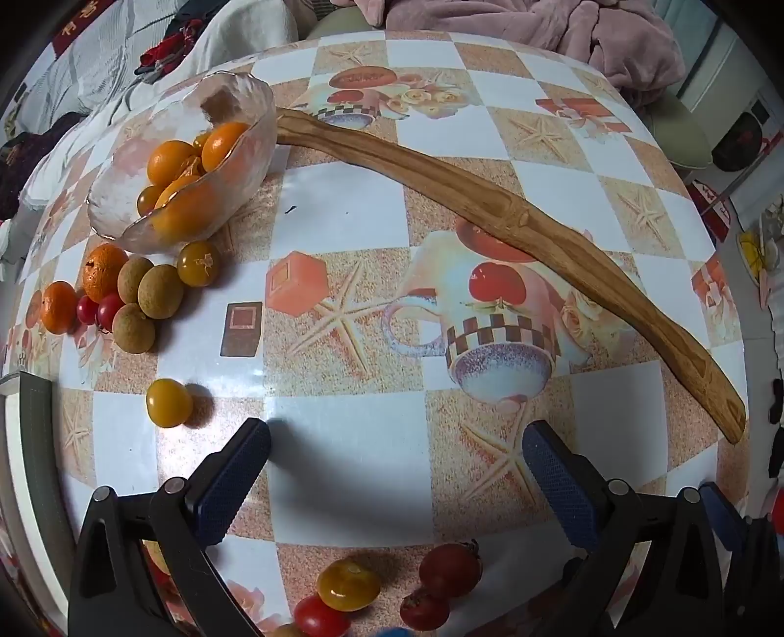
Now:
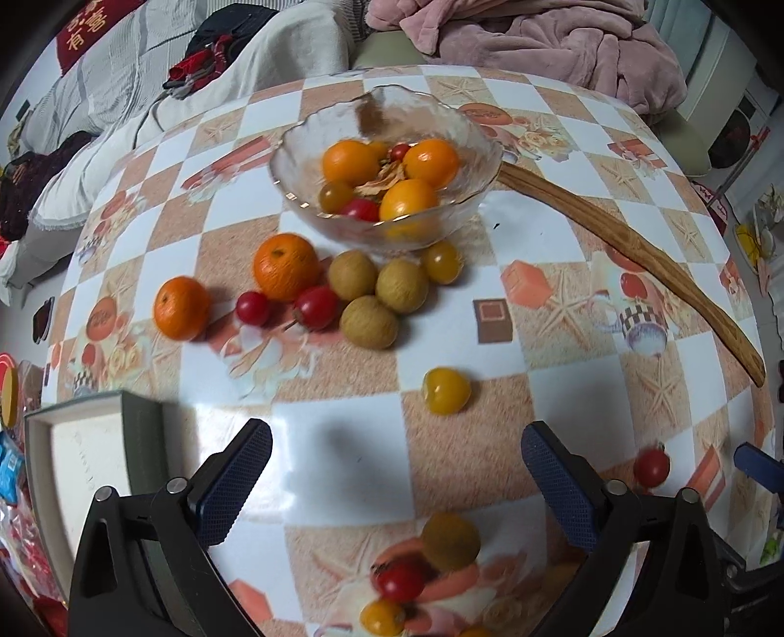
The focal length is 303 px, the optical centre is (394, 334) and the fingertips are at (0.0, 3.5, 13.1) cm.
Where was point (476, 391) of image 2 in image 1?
[207, 408]
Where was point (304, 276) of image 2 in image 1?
[106, 284]
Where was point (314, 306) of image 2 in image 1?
[107, 311]
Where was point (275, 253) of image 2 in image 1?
[89, 264]
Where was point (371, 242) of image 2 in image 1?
[145, 248]
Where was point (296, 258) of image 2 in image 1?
[100, 268]
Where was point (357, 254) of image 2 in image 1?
[131, 261]
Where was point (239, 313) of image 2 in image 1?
[80, 313]
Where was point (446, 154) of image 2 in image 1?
[234, 136]
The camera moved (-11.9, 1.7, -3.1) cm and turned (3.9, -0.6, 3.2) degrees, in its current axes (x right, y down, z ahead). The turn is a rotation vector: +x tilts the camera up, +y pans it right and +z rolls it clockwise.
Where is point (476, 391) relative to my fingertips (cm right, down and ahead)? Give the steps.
In image 1: (207, 408)
Lens distortion: too large to triangulate
Depth by eye: about 14.2 cm
Right of the camera = (x - centre x) * depth / focal length = (476 - 394) * 14.2 / 303 = 3.8 cm
Down from the camera = (y - centre y) * depth / focal length = (391 - 334) * 14.2 / 303 = 2.7 cm
From the fingertips = (right, down, depth) - fingertips = (3.8, 2.7, 14.2) - (0.0, 3.5, 13.1) = (3.8, -0.8, 1.1) cm
Between the fingers? maybe
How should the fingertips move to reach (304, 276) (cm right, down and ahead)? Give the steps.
In image 1: (106, 284)
Lens distortion: too large to triangulate
Depth by eye: about 14.4 cm
Right of the camera: about -4.5 cm
Down from the camera: about -2.9 cm
From the fingertips = (right, down, depth) - fingertips = (-4.5, -2.9, 14.4) - (0.0, 3.5, 13.1) = (-4.5, -6.4, 1.3) cm
Between the fingers? no
